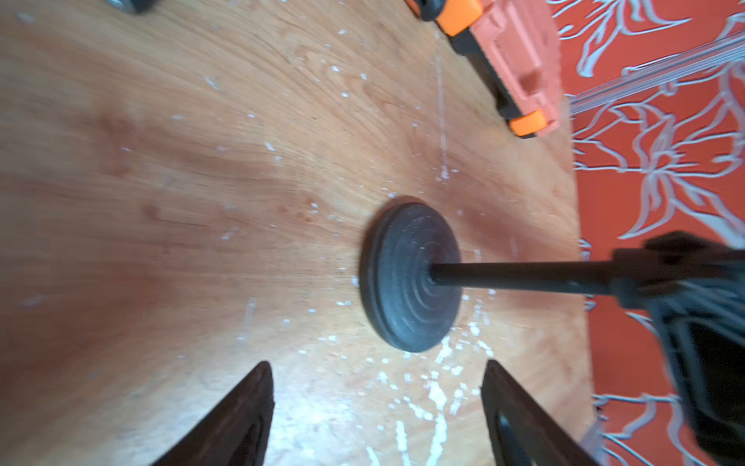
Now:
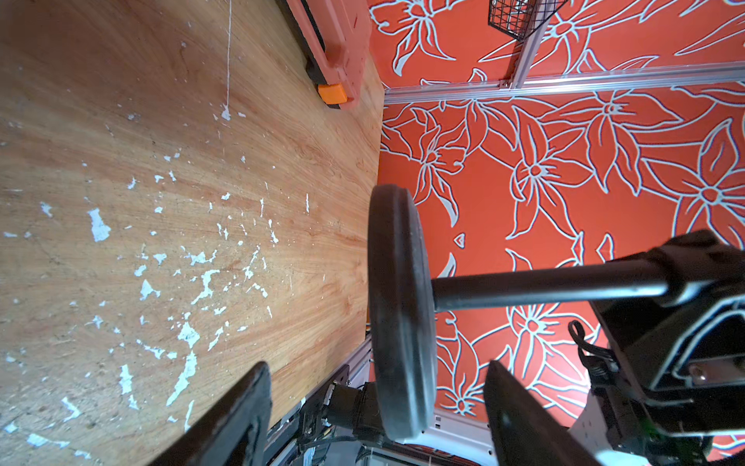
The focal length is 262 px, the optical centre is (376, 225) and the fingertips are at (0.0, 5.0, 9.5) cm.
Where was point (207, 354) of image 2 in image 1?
[453, 418]
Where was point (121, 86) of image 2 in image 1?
[385, 173]
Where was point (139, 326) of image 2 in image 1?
[405, 383]
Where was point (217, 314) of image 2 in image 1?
[456, 375]
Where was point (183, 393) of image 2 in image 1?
[440, 460]
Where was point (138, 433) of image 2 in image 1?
out of view
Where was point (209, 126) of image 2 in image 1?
[435, 188]
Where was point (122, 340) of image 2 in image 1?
[397, 396]
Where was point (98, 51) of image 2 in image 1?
[371, 149]
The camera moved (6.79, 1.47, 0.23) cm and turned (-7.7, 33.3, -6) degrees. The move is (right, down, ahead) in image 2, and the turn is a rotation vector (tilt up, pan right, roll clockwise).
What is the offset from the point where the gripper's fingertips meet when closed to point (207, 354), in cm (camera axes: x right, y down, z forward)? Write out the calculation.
Match in image 1: (453, 418)
Lens distortion: small
With the camera's turn undone = (453, 418) rotated by (7.7, -33.3, 6) degrees = (278, 370)
Disparity in x = 278 - 207 = 71 px
Pixels from centre = 278 - 376 = -98 px
Depth = (focal length × move right - pixels from centre × move ahead) / disparity = (262 × 6.79 - (-98) × 0.23) / 71 = (1778.98 - (-22.54)) / 71 = 1801.52 / 71 = 25.4 cm
Right of the camera ≈ -16.5 cm
Down from the camera ≈ 11.7 cm
Offset = (right, down, depth) - fingertips = (-16.5, 11.7, 25.4) - (0.0, 5.0, 9.5) = (-16.5, 6.7, 15.9) cm
Is that point where the fingertips would close? no
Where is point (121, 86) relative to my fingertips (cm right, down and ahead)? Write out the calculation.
Match in image 1: (385, 173)
Lens distortion: small
With the camera's turn undone = (385, 173) rotated by (7.7, -33.3, 6) degrees = (223, 114)
Disparity in x = 223 - 121 = 102 px
Pixels from centre = 223 - 376 = -153 px
Depth = (focal length × move right - pixels from centre × move ahead) / disparity = (262 × 6.79 - (-153) × 0.23) / 102 = (1778.98 - (-35.19)) / 102 = 1814.17 / 102 = 17.8 cm
Right of the camera ≈ -17.5 cm
Down from the camera ≈ -8.9 cm
Offset = (right, down, depth) - fingertips = (-17.5, -8.9, 17.8) - (0.0, 5.0, 9.5) = (-17.5, -13.9, 8.3) cm
Is that point where the fingertips would close? no
